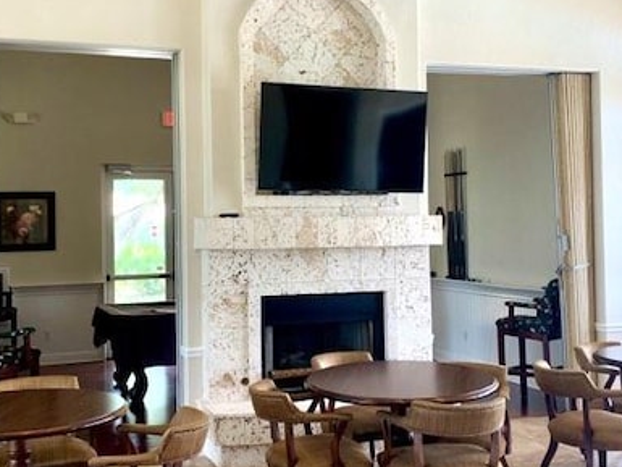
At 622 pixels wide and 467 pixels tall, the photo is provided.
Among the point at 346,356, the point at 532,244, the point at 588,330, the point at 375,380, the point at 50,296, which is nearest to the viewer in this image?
the point at 375,380

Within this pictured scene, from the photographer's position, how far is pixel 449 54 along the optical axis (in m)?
6.43

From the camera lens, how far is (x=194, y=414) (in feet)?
12.0

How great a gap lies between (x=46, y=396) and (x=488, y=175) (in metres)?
5.98

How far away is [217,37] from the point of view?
18.2 feet

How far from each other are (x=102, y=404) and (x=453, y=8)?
4325 mm

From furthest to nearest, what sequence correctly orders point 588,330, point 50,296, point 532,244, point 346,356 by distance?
1. point 50,296
2. point 532,244
3. point 588,330
4. point 346,356

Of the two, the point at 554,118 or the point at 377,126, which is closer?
the point at 377,126

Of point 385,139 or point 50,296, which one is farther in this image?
point 50,296

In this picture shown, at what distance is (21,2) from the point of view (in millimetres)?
5261

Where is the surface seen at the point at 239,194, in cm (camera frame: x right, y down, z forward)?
(-51, -28, 561)

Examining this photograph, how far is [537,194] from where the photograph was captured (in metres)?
8.16

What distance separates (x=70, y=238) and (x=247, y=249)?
510cm

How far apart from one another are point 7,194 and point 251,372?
17.6 feet

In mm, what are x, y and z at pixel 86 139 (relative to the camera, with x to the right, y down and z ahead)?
(-2877, -1200, 9990)

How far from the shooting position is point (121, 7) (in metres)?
5.52

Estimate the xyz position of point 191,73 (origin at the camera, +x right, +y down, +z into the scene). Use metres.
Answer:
(-0.87, -1.17, 5.71)

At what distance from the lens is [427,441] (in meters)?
4.61

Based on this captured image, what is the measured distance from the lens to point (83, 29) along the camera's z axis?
541 cm

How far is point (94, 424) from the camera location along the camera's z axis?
3512mm

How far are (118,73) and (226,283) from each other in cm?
552

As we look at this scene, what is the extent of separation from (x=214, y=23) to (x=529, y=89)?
4.00 meters

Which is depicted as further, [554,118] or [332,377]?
[554,118]
